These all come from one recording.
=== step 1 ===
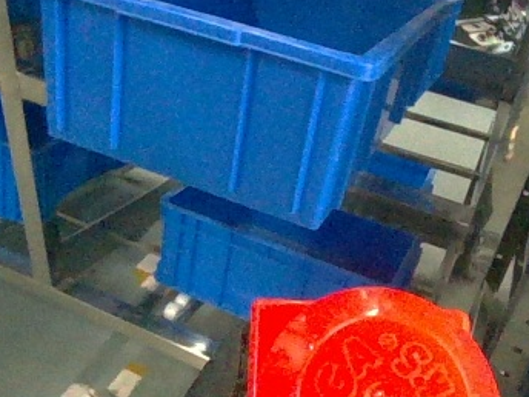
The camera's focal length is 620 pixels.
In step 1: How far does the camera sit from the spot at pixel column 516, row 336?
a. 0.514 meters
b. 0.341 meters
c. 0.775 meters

c. 0.775 meters

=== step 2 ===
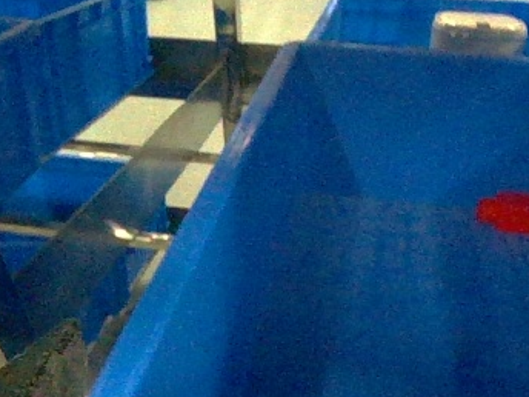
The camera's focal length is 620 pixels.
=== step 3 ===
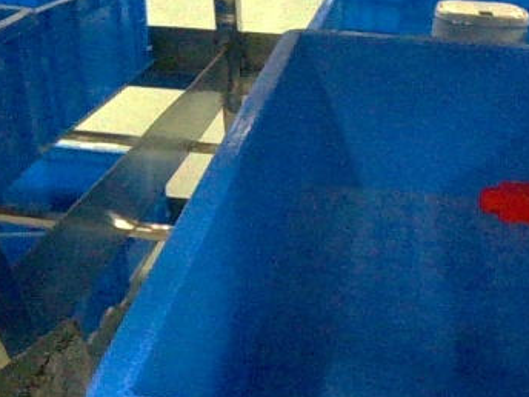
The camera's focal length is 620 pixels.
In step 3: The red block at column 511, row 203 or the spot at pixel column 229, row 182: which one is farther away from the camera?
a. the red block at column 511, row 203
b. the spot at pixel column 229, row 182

a. the red block at column 511, row 203

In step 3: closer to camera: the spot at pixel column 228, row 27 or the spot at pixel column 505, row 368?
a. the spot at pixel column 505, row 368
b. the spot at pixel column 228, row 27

a. the spot at pixel column 505, row 368

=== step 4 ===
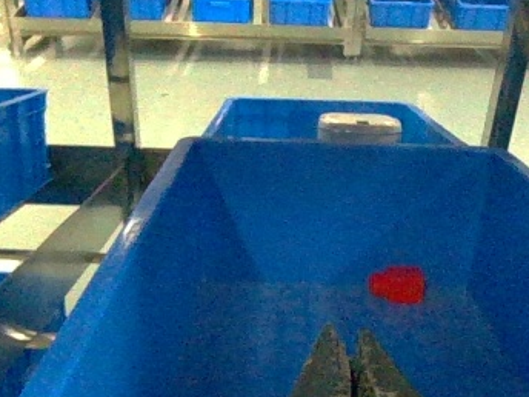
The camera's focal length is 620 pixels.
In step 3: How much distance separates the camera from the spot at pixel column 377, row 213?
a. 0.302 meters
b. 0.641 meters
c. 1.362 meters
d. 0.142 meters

b. 0.641 meters

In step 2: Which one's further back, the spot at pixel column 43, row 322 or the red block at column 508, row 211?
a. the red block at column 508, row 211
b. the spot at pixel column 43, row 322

a. the red block at column 508, row 211

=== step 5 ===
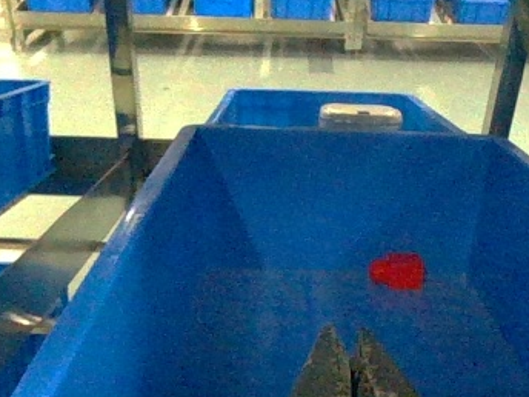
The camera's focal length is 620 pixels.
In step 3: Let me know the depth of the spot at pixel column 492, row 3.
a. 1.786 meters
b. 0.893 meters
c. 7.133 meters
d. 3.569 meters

b. 0.893 meters

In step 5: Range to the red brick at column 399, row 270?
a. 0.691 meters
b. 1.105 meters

a. 0.691 meters

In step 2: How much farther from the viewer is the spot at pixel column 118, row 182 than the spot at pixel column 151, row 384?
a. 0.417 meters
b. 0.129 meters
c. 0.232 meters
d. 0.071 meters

a. 0.417 meters

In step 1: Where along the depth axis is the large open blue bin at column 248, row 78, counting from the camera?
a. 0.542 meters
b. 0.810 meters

a. 0.542 meters

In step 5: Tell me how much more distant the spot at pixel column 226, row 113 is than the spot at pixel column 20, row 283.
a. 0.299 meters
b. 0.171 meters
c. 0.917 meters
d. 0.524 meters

a. 0.299 meters

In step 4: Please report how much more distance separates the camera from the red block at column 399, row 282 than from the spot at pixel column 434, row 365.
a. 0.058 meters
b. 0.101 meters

b. 0.101 meters

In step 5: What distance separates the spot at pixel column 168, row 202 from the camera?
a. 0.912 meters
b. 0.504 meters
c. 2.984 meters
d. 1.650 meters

b. 0.504 meters

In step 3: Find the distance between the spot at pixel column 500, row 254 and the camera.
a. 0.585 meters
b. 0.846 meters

a. 0.585 meters

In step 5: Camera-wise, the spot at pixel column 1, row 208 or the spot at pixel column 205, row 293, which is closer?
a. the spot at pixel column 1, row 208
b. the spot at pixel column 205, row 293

b. the spot at pixel column 205, row 293

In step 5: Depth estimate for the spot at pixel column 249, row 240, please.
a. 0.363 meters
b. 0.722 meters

b. 0.722 meters

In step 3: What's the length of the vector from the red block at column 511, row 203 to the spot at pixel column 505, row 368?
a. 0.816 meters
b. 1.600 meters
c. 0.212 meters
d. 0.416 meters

c. 0.212 meters

